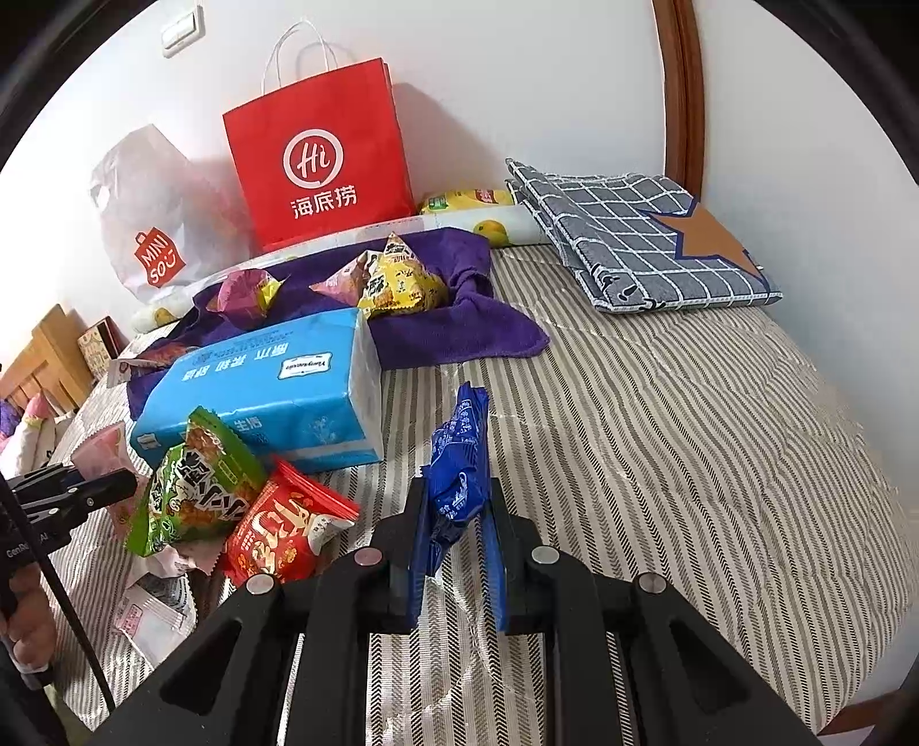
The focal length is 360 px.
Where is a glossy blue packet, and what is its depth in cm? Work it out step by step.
Pixel: (458, 475)
Opposite edges: (426, 479), (489, 478)
Size in pixels = sqrt((489 - 426)**2 + (479 - 478)**2) = 63 px
True size ~ 2.0 cm
Distance = focal length * true size / size in pixels = 360 * 2.0 / 63 = 11.4 cm
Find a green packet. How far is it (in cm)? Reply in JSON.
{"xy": [205, 482], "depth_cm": 13.0}
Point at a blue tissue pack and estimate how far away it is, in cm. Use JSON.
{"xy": [298, 387], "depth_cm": 15.4}
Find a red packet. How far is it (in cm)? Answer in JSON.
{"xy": [285, 529], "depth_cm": 13.4}
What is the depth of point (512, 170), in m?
0.381
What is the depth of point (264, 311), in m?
0.319
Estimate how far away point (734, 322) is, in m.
0.255
